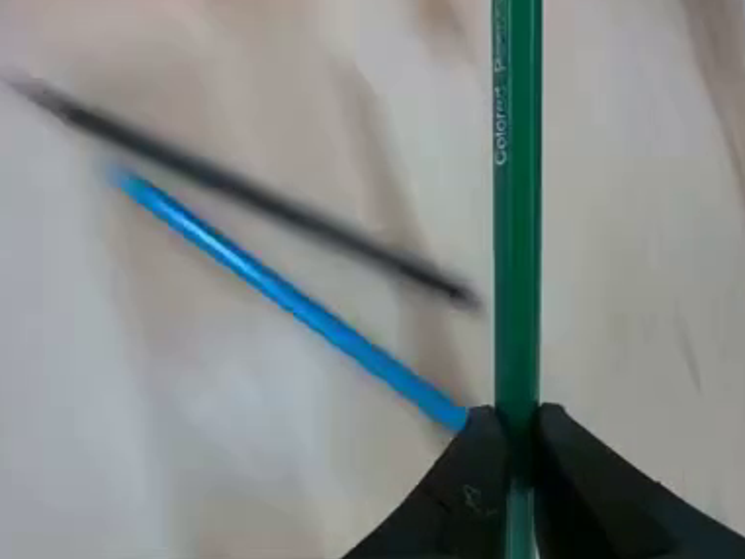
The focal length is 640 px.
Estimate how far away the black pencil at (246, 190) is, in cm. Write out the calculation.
True size ≈ 18.2 cm
Edge pixels: (2, 77), (482, 301)
Apparent size = √((482 - 2)² + (301 - 77)²) = 530 px
Distance = focal length · true size / apparent size = 640 · 18.2 / 530 = 22.0 cm
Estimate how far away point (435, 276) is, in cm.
21.1
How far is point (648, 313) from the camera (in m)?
0.212
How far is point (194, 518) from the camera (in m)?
0.208
